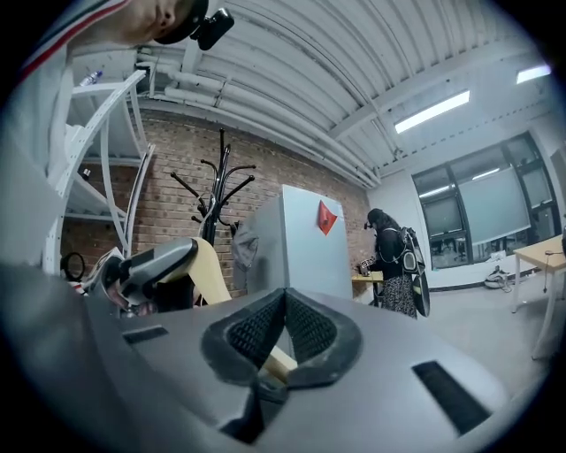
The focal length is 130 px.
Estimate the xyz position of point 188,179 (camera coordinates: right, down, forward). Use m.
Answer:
(-0.764, -0.369, 0.899)

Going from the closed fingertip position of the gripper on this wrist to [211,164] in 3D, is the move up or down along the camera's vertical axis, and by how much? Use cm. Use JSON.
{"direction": "up", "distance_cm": 36.4}

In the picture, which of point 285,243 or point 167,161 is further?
point 167,161

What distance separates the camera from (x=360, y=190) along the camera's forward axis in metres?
2.836

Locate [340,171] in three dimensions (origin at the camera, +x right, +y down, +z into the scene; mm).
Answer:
(1001, -990, 2240)

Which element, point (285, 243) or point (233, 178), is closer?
point (285, 243)

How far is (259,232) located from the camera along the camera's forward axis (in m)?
0.810

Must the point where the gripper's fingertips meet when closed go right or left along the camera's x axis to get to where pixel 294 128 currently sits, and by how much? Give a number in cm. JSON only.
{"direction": "right", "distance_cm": 11.1}

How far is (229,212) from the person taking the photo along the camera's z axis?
41.30 inches

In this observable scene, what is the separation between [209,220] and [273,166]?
1139 mm

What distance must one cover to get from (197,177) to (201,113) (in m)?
0.791

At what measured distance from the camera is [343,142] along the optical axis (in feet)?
6.303

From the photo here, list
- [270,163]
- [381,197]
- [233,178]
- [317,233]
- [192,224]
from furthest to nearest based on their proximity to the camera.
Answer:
[381,197] > [270,163] > [233,178] > [192,224] > [317,233]

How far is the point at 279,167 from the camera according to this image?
4.825 ft

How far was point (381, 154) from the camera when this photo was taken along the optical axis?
7.104 ft

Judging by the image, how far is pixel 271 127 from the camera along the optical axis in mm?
1261

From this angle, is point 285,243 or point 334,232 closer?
point 285,243

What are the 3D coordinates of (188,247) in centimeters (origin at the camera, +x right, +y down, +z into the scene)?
(-10.8, 2.5, 13.1)

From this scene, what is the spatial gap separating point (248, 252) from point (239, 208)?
0.656 metres

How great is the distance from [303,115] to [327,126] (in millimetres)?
408

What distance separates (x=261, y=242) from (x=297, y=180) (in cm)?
110.7

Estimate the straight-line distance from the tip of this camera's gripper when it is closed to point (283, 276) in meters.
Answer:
0.504

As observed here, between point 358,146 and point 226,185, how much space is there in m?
2.295

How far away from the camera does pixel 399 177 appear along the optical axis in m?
2.422

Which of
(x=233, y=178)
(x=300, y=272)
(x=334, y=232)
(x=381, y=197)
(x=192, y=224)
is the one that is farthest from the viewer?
(x=381, y=197)

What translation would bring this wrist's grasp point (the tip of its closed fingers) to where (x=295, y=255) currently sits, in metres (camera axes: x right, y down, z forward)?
(0.054, 0.078, 0.472)

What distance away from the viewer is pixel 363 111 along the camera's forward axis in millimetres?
1256
